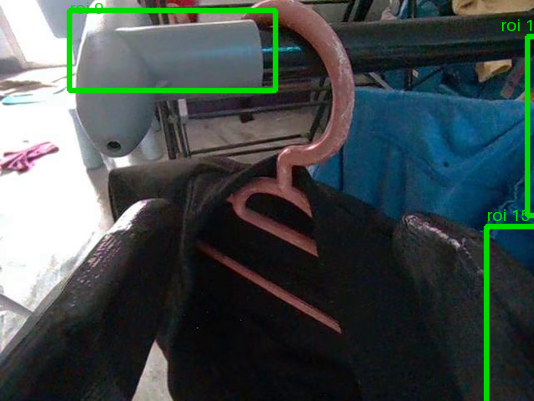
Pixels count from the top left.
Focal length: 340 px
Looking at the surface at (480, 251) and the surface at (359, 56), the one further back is the surface at (359, 56).
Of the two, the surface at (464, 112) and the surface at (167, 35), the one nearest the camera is the surface at (167, 35).
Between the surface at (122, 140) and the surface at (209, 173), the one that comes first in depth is the surface at (122, 140).
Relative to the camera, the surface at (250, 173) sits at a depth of 0.157 m.
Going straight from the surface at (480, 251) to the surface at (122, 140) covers 0.102 m.
